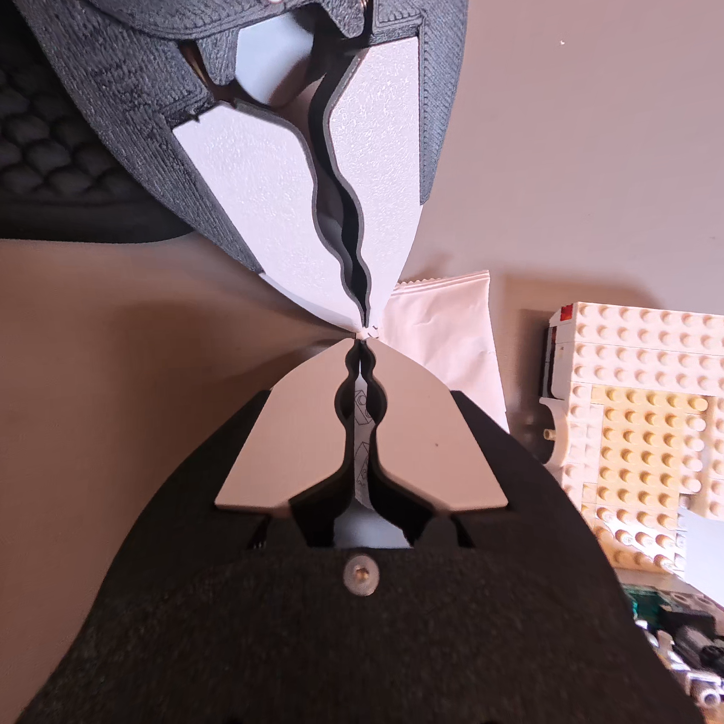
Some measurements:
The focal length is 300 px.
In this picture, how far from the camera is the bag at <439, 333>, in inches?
Around 5.5 inches.
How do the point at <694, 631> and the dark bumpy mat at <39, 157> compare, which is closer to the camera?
Going with the point at <694, 631>.
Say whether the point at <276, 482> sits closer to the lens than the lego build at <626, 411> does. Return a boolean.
true
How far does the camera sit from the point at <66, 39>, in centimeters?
Looks like 5.6 centimeters.
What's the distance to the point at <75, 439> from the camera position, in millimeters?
Roughly 149 millimeters.
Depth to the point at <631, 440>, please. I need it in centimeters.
Roughly 12.2 centimeters from the viewpoint.
